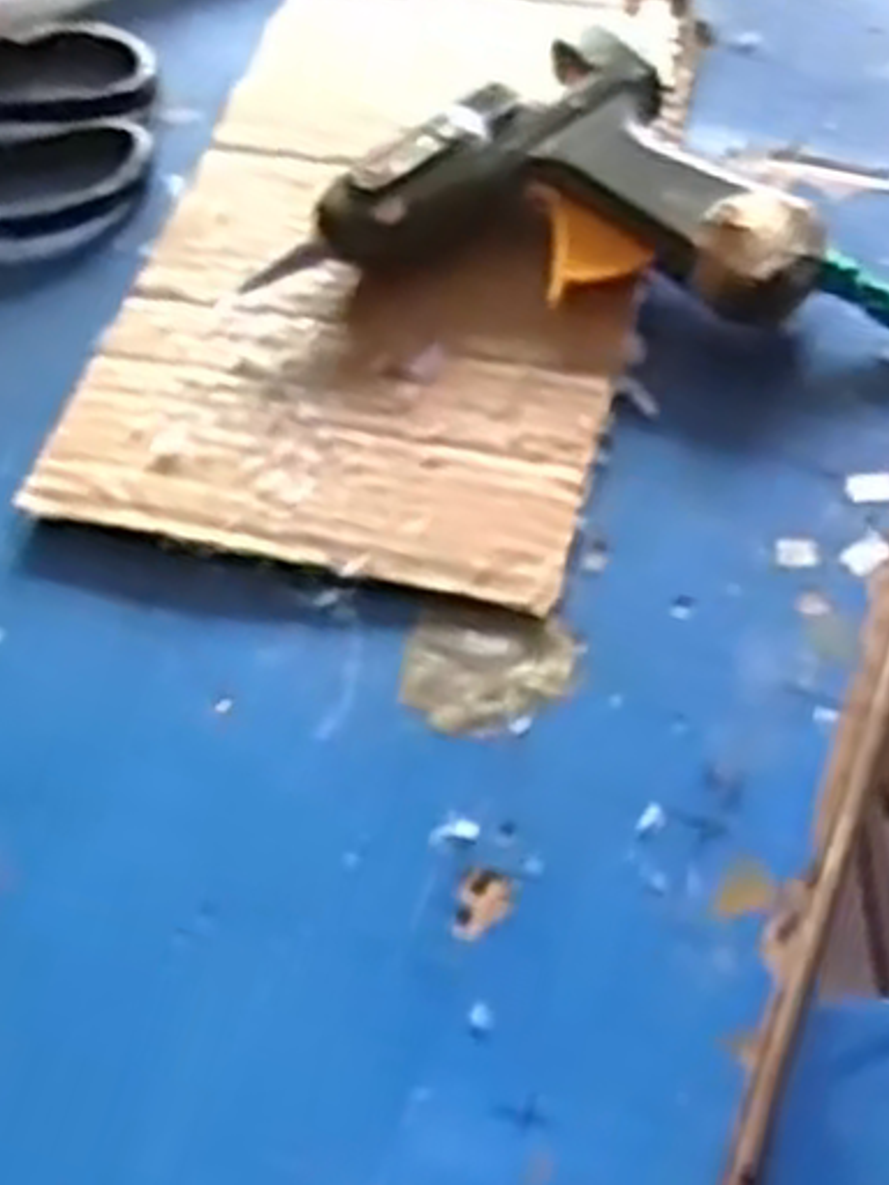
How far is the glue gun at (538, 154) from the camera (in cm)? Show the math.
Opposite edges: (313, 206), (827, 239)
Physical size: about 14.9 cm
Apparent size = sqrt((827 - 313)^2 + (239 - 206)^2) = 515 px
Focal length: about 1750 px
Depth = focal length * physical size / apparent size = 1750 * 14.9 / 515 = 50.6 cm
